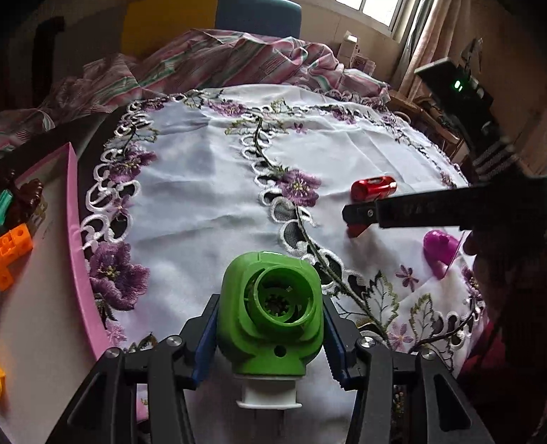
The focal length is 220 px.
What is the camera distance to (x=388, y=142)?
38.9cm

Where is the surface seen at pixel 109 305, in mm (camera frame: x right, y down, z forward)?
(-110, 53, 108)

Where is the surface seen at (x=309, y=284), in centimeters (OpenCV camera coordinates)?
(1.6, 2.7, 9.2)

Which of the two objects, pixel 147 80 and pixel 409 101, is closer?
pixel 147 80

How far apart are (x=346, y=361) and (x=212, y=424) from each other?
0.091 m

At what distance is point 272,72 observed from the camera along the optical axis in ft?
1.541

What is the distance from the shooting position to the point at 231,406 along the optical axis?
9.0 cm

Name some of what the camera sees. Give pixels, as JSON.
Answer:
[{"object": "pink-rimmed tray", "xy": [79, 242]}, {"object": "green plastic housing", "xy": [270, 314]}]

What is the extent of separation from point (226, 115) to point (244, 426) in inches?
14.61

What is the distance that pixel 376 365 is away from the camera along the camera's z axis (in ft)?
0.181

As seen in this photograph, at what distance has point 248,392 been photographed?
6.9 centimetres

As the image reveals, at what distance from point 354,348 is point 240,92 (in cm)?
44.6

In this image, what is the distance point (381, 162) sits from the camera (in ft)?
1.041

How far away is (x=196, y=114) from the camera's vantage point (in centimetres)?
29.7

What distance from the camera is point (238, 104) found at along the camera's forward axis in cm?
34.7

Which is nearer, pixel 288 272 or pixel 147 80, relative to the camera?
pixel 288 272

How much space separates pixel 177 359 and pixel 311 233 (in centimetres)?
15.0

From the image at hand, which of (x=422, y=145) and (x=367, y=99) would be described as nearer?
(x=422, y=145)
